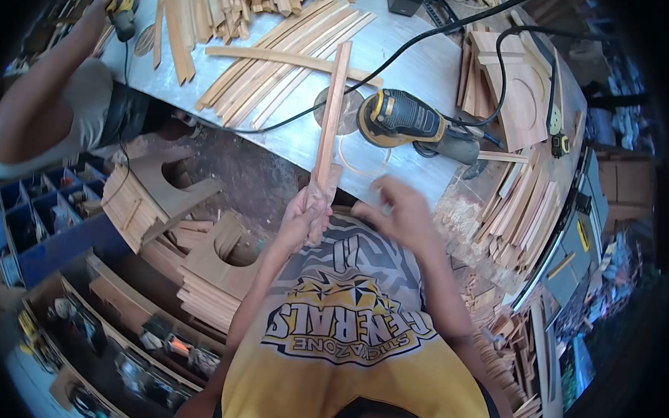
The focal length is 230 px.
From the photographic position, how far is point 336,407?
0.463 ft

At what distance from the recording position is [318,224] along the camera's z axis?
1.400 feet

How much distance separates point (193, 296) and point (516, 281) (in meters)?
1.353

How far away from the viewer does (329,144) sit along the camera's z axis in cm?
38.8

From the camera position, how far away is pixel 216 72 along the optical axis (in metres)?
0.396

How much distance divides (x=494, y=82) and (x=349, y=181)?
378 millimetres

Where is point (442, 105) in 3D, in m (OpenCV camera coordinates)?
(0.254, -0.243, 0.450)

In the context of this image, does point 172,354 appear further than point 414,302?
Yes

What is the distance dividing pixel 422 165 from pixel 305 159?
0.260 meters

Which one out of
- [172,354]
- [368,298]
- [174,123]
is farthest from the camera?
[174,123]

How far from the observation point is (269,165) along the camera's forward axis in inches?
50.12

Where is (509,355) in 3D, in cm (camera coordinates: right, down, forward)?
(162.6, 129.8, 127.4)

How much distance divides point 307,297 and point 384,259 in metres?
0.208

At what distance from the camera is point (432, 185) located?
50.4cm

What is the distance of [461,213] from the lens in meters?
0.524

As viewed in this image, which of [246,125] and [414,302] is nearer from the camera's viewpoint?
[414,302]

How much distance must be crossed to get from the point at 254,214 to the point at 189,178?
1.664 feet

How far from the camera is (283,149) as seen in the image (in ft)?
1.518

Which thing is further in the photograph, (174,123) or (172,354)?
(174,123)

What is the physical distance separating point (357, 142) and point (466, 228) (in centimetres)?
36.4

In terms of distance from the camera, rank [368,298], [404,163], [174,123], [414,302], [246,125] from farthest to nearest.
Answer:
1. [174,123]
2. [404,163]
3. [246,125]
4. [414,302]
5. [368,298]

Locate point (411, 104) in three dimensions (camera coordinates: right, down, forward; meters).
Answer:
(0.123, -0.167, 0.322)

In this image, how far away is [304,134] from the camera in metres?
0.458
